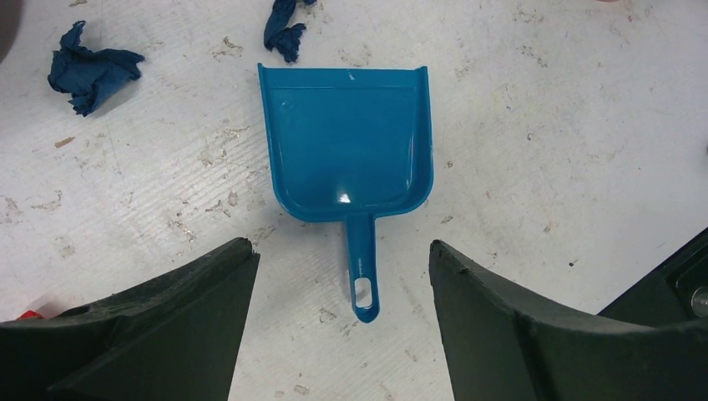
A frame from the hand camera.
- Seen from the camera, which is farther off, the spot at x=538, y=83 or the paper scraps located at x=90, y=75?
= spot at x=538, y=83
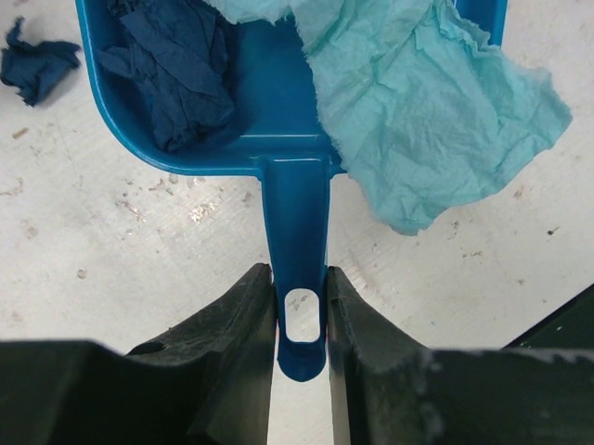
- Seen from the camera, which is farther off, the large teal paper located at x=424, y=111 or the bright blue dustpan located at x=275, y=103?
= bright blue dustpan
